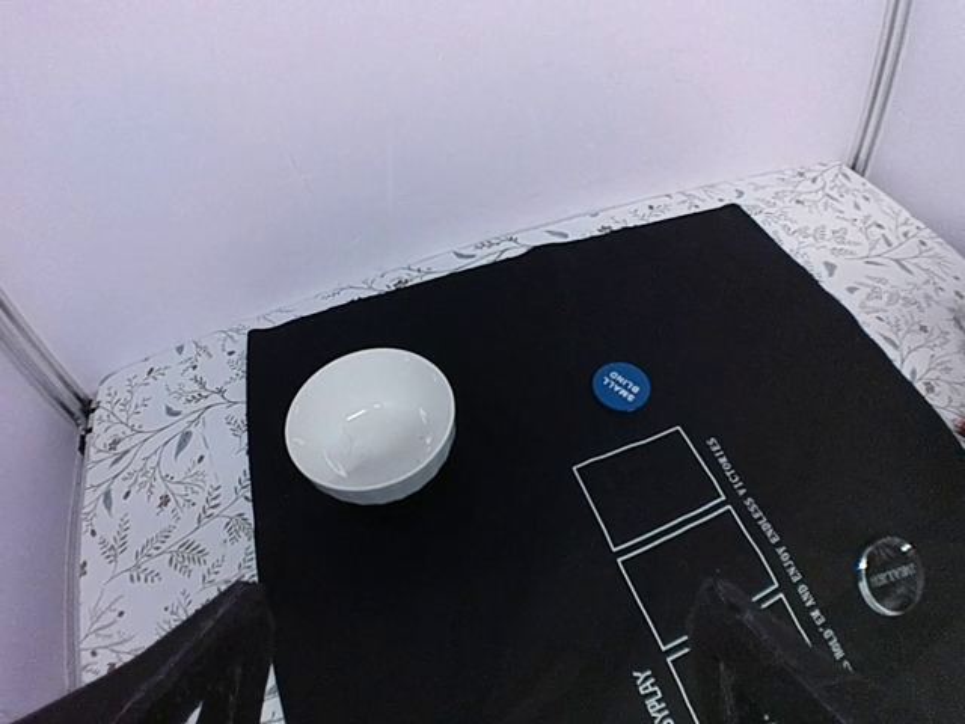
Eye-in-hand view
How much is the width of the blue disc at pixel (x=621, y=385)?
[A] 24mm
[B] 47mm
B

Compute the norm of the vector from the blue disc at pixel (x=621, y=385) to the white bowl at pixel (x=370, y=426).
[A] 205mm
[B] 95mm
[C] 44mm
A

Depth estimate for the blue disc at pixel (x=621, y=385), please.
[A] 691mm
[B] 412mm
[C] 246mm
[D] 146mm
B

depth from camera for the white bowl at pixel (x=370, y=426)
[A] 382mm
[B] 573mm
A

